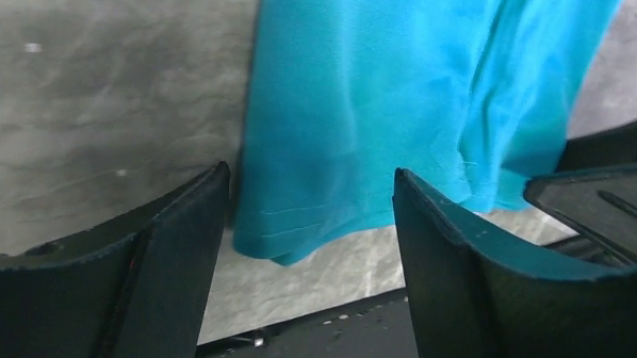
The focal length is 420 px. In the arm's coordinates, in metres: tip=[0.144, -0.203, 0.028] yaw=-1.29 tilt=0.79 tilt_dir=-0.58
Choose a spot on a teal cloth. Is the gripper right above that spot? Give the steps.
Teal cloth: pixel (441, 0)
Going straight down, the gripper lands at: (294, 164)
Gap right in the image ~ 0.076 m
Gap up in the image ~ 0.055 m
Image right, in the arm's axes = (cos(yaw), sin(yaw)) = (cos(-1.29), sin(-1.29)) = (0.277, -0.961)
Image up, in the arm's axes = (-sin(yaw), cos(yaw)) = (0.961, 0.277)
Move = gap right * image right + gap up * image up = 0.076 * (0.277, -0.961) + 0.055 * (0.961, 0.277) = (0.074, -0.058) m
New position = tip + move = (0.144, -0.203) + (0.074, -0.058) = (0.218, -0.261) m
Distance to move = sqrt(0.074**2 + (-0.058)**2) = 0.094 m
Lined up (within 0.02 m)? 0.094 >= 0.02, so no
